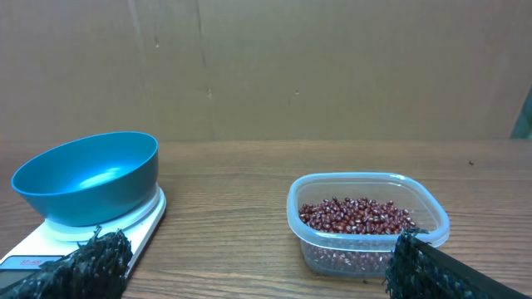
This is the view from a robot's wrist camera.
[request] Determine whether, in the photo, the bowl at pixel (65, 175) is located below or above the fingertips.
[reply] above
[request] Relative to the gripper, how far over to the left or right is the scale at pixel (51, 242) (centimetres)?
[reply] left: 26.1cm
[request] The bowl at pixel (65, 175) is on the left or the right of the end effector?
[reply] left
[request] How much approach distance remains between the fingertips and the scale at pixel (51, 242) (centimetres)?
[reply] 17.6cm
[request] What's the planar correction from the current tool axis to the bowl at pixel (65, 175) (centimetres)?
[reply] left: 29.0cm, down: 12.7cm
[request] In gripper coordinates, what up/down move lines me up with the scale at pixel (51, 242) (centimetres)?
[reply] down: 16.9cm
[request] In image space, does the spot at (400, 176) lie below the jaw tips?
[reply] no
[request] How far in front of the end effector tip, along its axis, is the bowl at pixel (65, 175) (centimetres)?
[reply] 26.3cm
